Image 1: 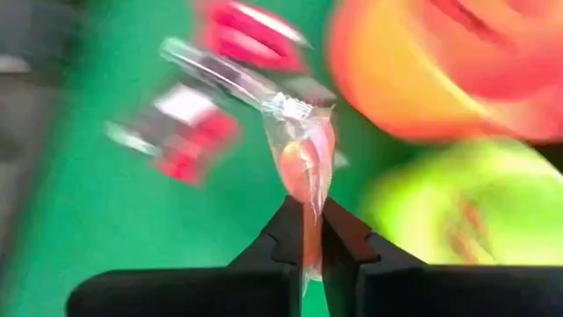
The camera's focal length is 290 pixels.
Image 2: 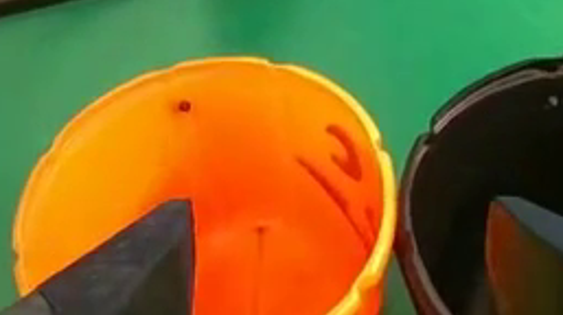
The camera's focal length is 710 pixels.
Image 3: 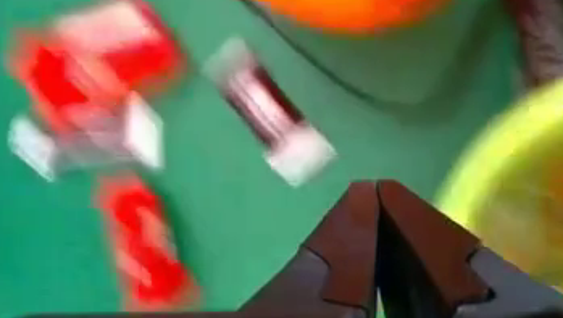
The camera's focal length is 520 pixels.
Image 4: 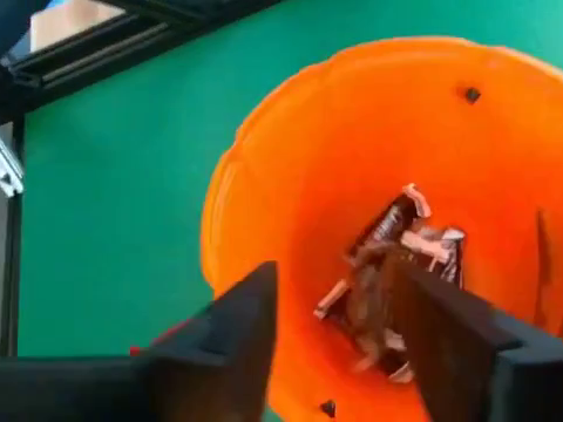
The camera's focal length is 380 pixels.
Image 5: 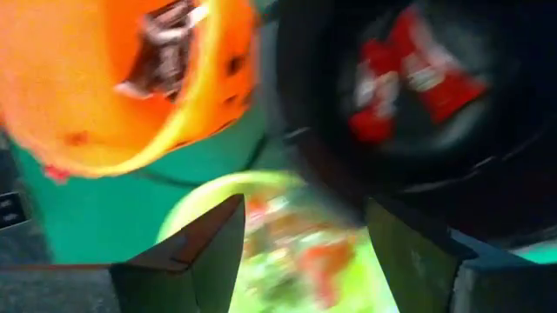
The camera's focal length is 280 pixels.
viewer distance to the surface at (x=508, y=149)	18 centimeters
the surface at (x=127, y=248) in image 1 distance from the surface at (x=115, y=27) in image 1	19 centimeters
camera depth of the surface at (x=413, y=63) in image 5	22 centimeters
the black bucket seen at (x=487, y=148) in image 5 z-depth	19 centimeters
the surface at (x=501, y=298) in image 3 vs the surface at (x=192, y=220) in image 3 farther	The surface at (x=192, y=220) in image 3
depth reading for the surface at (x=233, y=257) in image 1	26 centimeters
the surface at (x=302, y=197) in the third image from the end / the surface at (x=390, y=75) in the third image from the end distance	8 centimeters
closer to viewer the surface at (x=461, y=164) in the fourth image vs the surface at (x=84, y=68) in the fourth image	The surface at (x=461, y=164) in the fourth image
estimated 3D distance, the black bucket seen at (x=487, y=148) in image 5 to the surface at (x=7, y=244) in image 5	57 centimeters
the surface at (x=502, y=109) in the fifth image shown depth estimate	20 centimeters
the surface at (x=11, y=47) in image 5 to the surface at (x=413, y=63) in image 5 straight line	30 centimeters
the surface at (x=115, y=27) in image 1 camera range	25 centimeters
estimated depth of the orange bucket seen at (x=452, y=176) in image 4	24 centimeters
